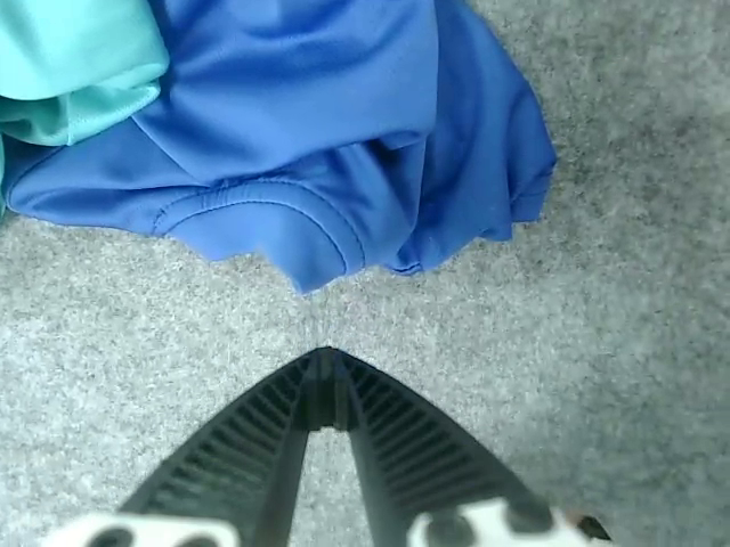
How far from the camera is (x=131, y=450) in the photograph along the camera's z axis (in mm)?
229

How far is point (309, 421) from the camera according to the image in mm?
114

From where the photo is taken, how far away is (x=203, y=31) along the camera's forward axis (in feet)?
0.548

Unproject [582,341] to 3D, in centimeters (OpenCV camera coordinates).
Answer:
(8.5, 2.6, 20.1)

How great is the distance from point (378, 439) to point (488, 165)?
4.15 inches

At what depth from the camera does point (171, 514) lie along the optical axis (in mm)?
76

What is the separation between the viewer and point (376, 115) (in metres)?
0.147

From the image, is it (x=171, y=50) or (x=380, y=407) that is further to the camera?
(x=171, y=50)

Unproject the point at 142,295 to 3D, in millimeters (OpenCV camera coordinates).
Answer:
(-92, 9, 214)

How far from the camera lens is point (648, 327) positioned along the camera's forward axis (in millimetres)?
198

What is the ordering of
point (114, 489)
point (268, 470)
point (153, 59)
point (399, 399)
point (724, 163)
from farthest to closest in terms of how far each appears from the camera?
point (114, 489) → point (724, 163) → point (153, 59) → point (399, 399) → point (268, 470)

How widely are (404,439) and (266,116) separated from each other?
112 millimetres

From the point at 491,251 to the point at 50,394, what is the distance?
199 mm

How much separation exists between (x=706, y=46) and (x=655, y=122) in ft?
0.096

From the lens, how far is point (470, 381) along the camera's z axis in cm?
20.7

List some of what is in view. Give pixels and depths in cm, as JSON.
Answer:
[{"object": "blue shirt", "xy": [341, 137], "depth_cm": 15.1}]

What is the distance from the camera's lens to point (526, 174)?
0.578ft

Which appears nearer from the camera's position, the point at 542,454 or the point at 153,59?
the point at 153,59
